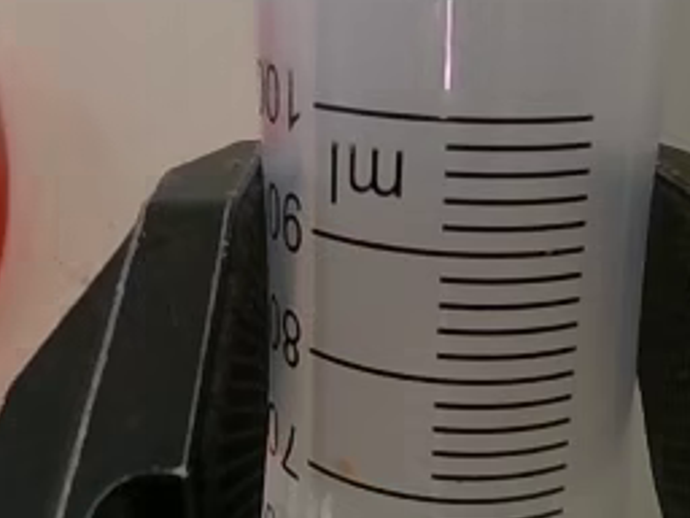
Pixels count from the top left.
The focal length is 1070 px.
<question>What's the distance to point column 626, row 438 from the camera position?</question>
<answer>0.095 meters, roughly.</answer>
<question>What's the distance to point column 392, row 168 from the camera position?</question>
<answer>0.080 meters, roughly.</answer>
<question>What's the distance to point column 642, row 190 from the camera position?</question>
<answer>0.085 meters, roughly.</answer>
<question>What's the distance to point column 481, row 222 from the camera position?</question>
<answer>0.080 meters, roughly.</answer>
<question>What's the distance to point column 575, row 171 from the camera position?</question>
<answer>0.080 meters, roughly.</answer>
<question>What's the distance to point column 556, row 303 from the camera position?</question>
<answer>0.083 meters, roughly.</answer>
